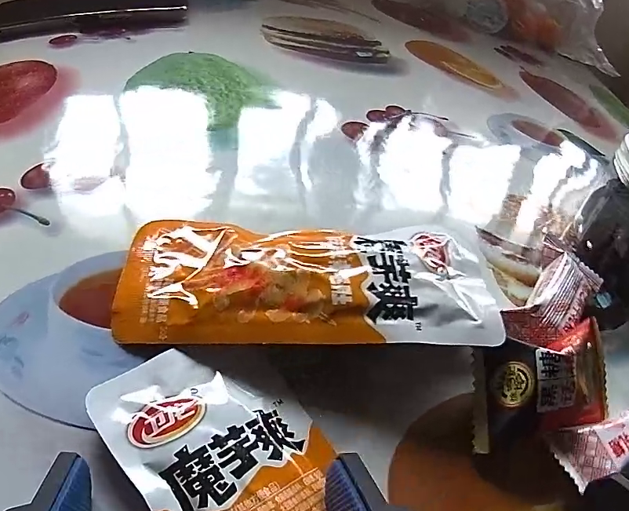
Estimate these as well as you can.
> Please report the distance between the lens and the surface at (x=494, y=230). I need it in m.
0.215 m
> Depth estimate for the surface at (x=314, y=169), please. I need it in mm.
212 mm
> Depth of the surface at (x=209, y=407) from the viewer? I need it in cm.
12.2 cm
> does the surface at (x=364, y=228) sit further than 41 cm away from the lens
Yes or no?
no
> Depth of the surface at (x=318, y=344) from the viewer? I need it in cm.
13.8 cm
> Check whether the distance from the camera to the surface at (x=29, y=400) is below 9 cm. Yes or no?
no
